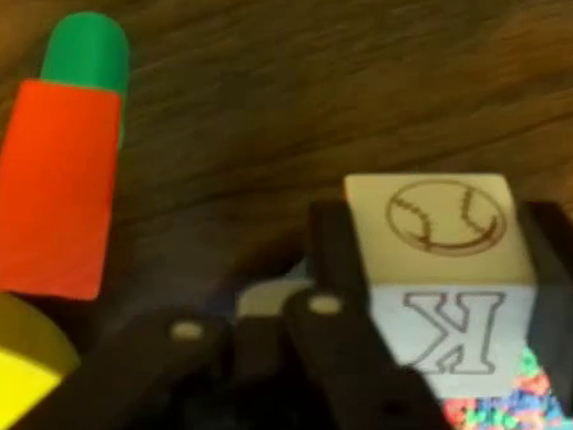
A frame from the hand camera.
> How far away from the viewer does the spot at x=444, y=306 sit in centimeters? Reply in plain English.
From where the picture was taken, the spot at x=444, y=306 is about 15.5 centimetres away.
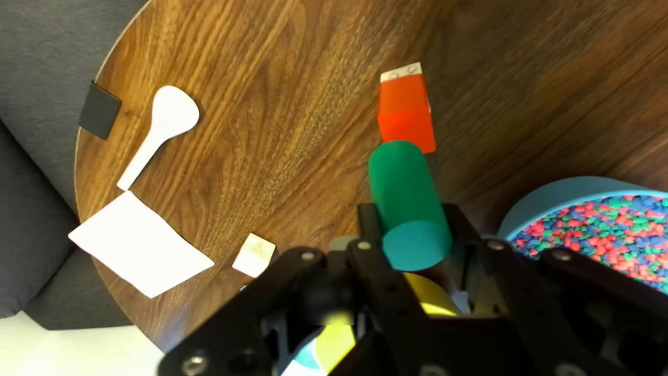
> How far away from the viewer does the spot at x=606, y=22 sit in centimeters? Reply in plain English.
From where the picture was taken, the spot at x=606, y=22 is about 25.7 centimetres away.
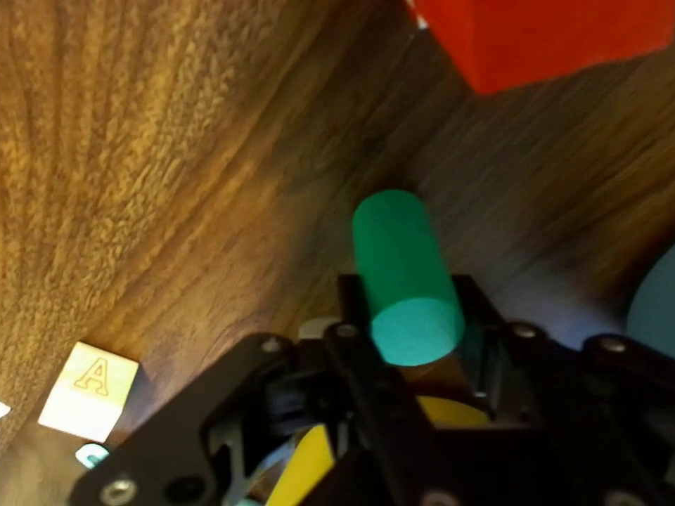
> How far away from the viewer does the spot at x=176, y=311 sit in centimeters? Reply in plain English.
From where the picture was taken, the spot at x=176, y=311 is about 22.9 centimetres away.
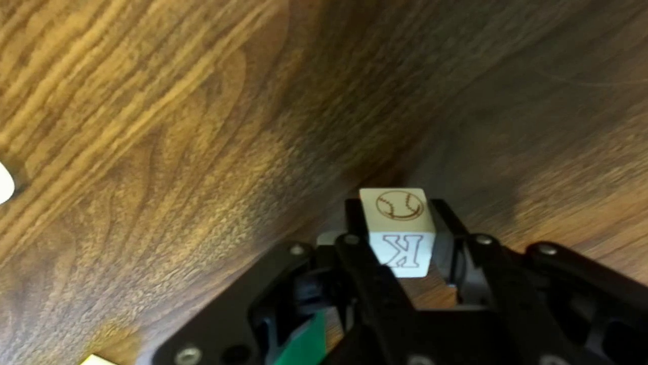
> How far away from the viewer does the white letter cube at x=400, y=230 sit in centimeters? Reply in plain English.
From where the picture was taken, the white letter cube at x=400, y=230 is about 15.1 centimetres away.
